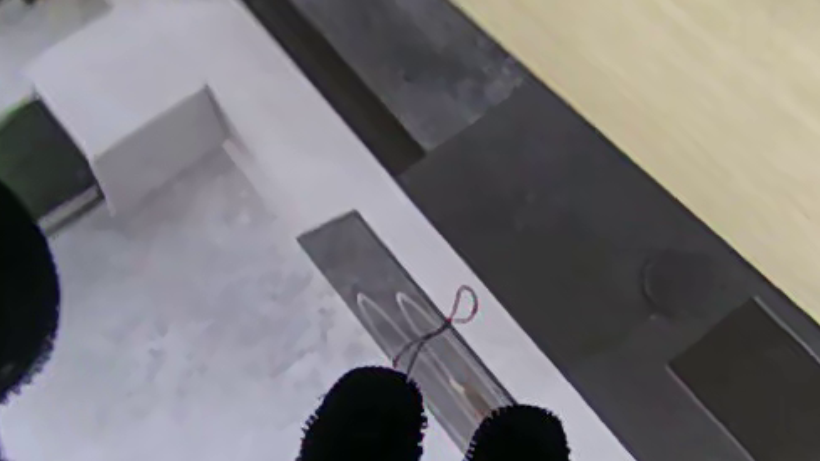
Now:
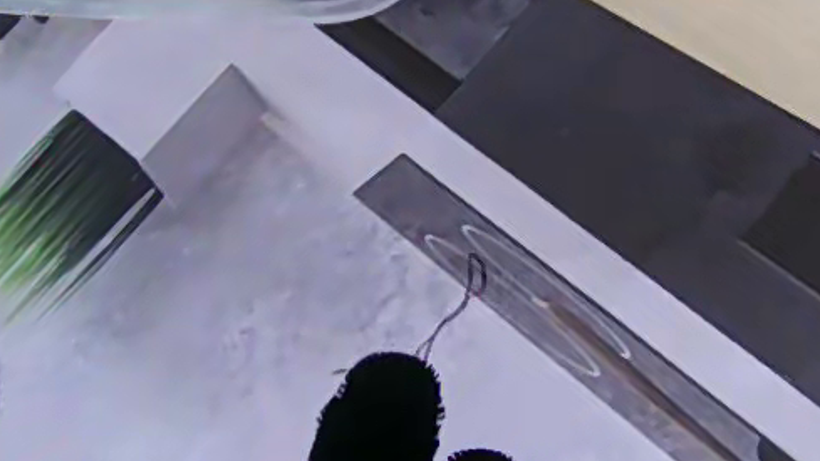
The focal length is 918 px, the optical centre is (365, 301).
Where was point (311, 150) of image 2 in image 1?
[264, 186]
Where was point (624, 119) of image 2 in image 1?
[578, 226]
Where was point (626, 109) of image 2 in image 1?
[582, 216]
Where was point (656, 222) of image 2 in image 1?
[589, 332]
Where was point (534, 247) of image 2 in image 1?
[464, 331]
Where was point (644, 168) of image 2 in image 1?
[588, 277]
